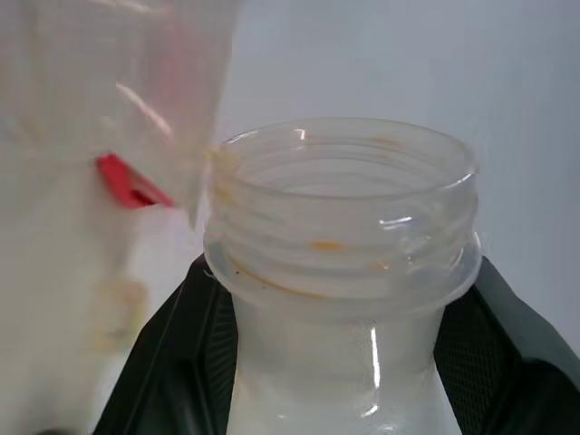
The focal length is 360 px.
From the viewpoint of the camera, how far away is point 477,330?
0.065 metres

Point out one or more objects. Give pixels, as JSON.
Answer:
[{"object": "clear pouring container", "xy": [340, 217]}]

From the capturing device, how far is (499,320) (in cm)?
6.2

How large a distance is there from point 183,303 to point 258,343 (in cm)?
1.8

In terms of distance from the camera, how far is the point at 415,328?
0.232 feet

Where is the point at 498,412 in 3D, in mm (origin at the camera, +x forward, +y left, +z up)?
(62, -38, -35)

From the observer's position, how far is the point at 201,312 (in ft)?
0.210

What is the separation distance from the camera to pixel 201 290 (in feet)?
0.222

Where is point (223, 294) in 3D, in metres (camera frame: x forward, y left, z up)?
(0.068, 0.011, -0.015)

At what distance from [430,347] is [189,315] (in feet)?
0.170

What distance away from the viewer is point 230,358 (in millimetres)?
71

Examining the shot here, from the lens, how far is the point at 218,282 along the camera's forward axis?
7.0 centimetres

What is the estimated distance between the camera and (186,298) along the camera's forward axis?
6.7 centimetres
